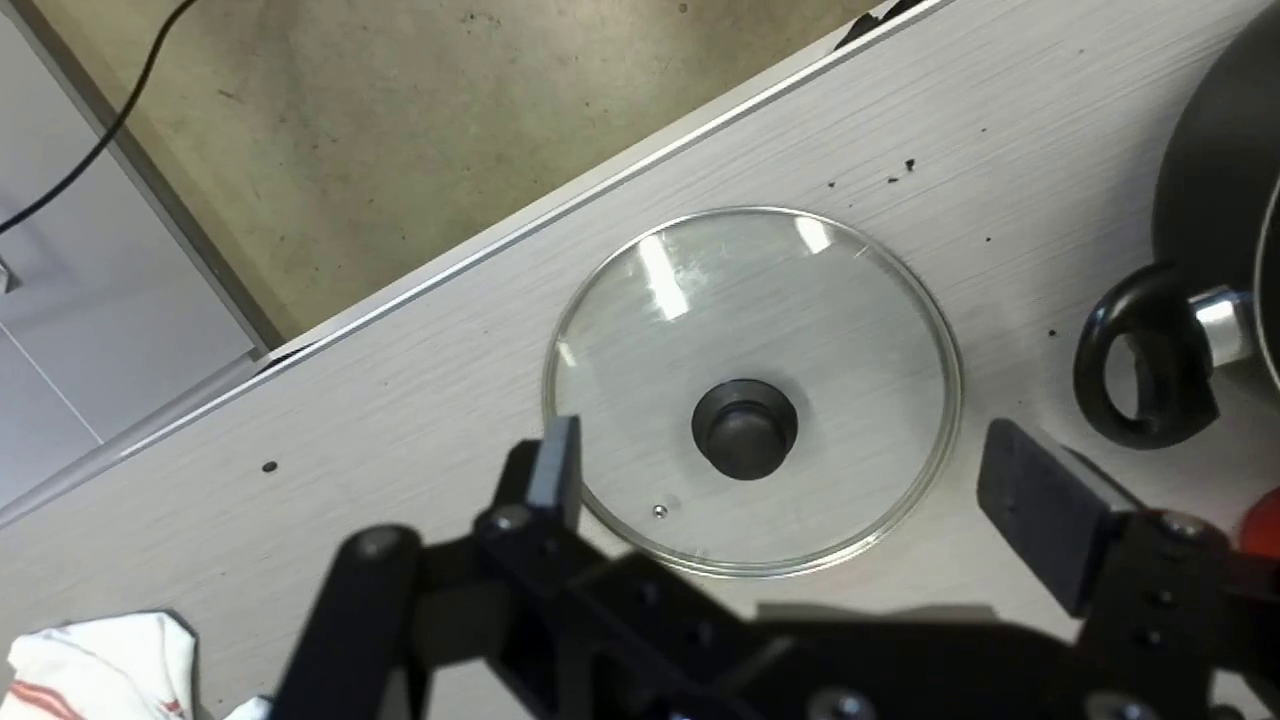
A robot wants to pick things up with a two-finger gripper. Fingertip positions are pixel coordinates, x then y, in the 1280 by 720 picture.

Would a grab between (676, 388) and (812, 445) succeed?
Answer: Yes

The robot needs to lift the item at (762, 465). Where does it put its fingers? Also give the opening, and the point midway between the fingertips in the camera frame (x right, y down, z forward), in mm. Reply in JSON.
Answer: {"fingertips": [[674, 421], [815, 412]], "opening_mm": 80, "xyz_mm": [57, 31, 420]}

